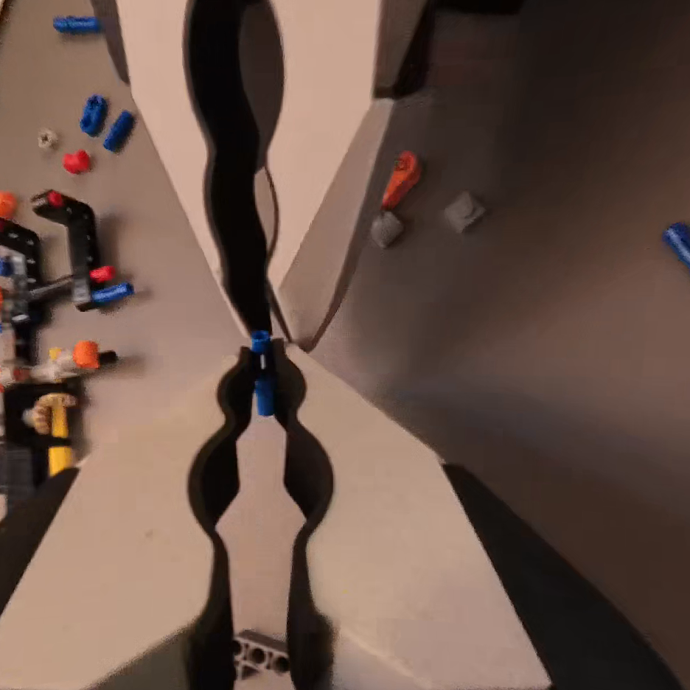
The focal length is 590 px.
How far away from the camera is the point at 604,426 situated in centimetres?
16.0

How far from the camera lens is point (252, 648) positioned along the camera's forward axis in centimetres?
17.0

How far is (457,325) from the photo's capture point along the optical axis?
17.7 centimetres

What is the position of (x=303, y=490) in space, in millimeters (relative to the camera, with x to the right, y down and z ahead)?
(-8, 27, 102)

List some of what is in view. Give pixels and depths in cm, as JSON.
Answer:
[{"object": "blue pin", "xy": [262, 370], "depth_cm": 12.5}]

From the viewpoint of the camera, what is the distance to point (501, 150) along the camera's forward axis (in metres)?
0.18

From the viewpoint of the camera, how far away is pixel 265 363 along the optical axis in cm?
13.7

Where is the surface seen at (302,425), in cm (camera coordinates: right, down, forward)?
(-0.8, 1.5, 10.3)

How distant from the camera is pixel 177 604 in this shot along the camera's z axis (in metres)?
0.07

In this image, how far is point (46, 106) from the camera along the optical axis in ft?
0.81

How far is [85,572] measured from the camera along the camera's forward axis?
0.07 meters

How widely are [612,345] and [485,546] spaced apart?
99 mm
